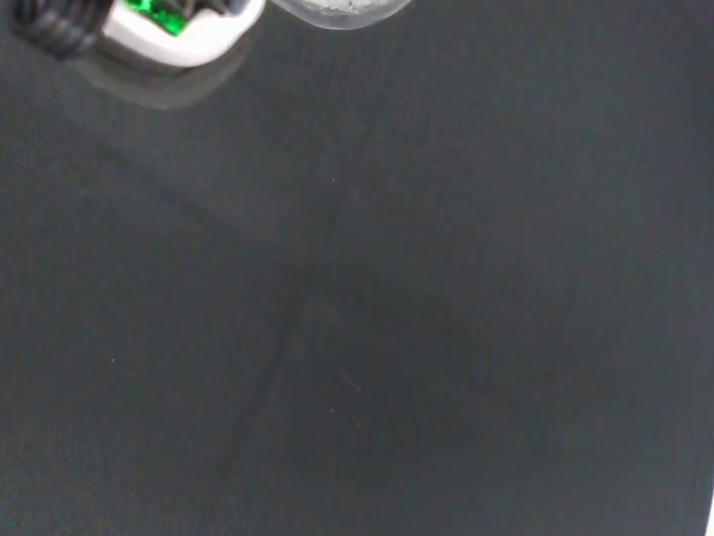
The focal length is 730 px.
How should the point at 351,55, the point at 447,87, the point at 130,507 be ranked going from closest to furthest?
the point at 130,507, the point at 351,55, the point at 447,87

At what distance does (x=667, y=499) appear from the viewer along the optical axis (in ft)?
2.014

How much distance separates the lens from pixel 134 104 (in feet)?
1.041

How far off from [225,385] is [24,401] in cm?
8.9

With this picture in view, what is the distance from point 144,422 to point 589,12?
44.6cm

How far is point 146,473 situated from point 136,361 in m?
0.048

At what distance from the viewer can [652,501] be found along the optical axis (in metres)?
0.597

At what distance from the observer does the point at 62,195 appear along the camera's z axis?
297 millimetres

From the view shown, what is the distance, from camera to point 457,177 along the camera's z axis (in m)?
0.456

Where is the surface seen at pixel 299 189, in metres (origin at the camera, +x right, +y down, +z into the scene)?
(-0.030, -0.040, 0.375)

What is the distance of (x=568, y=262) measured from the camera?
1.745ft

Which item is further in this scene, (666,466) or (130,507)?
(666,466)

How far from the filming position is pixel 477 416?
46.2 centimetres

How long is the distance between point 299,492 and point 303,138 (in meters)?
0.181

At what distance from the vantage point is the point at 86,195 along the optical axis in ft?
0.996

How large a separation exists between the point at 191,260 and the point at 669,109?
47.8cm

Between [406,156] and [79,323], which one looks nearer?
[79,323]

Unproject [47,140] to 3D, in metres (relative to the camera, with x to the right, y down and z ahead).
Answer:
(-0.124, -0.051, 0.293)

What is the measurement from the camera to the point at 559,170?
528 mm

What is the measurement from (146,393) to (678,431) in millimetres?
487

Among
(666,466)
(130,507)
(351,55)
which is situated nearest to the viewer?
(130,507)

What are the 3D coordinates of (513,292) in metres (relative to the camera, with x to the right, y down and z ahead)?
(0.105, 0.016, 0.489)

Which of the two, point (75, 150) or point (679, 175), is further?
point (679, 175)
